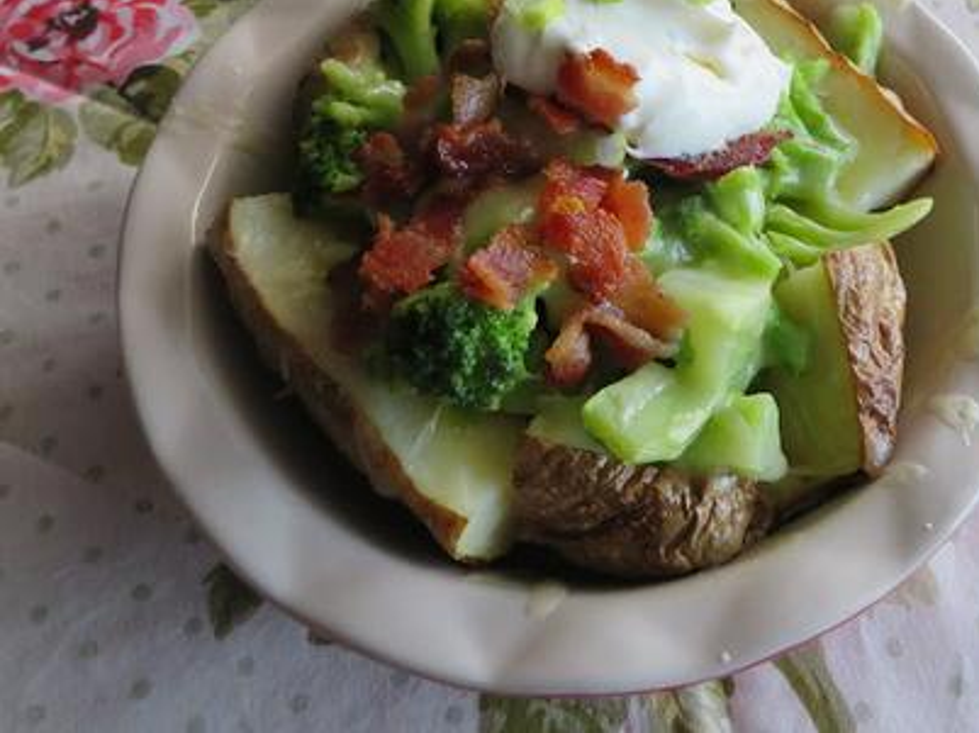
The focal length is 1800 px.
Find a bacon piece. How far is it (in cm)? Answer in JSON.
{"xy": [724, 157], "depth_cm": 34.2}
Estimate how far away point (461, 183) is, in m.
0.335
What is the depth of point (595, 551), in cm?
32.4
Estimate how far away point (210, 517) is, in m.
0.315
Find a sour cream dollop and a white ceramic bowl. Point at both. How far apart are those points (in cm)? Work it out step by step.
Sour cream dollop: at (663, 52), depth: about 33.9 cm
White ceramic bowl: at (376, 539), depth: about 32.1 cm
Gap in the image plane: about 10.3 cm
Depth gap = 33.9 - 32.1 = 1.8 cm
Total distance = sqrt(gap in the image plane^2 + depth gap^2) = sqrt(10.3^2 + 1.8^2) = 10.5 cm
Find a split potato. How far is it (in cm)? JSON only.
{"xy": [351, 395], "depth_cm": 32.7}
